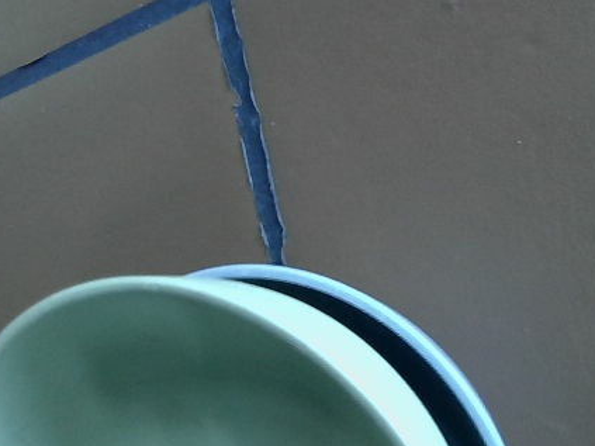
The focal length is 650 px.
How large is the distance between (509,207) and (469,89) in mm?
39

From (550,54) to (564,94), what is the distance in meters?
0.013

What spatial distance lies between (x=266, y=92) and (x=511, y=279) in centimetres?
10.7

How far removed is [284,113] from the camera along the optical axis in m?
0.232

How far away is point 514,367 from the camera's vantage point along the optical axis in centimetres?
19.9

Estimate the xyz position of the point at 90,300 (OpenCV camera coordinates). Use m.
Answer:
(-0.055, 0.020, 0.176)

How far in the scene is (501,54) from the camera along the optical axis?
7.78 inches

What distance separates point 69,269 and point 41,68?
0.289ft

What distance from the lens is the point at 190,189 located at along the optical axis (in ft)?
0.821

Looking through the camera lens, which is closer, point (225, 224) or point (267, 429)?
point (267, 429)

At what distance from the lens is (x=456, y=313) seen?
0.678 feet

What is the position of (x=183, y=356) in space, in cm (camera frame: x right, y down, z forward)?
(-3.2, 3.8, 18.8)

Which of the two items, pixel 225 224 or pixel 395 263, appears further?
pixel 225 224

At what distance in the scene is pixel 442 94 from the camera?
8.12 inches

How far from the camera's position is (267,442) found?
0.193 m

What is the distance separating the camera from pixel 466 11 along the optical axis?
0.663 feet

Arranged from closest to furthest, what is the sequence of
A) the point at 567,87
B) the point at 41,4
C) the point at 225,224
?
the point at 567,87 → the point at 225,224 → the point at 41,4
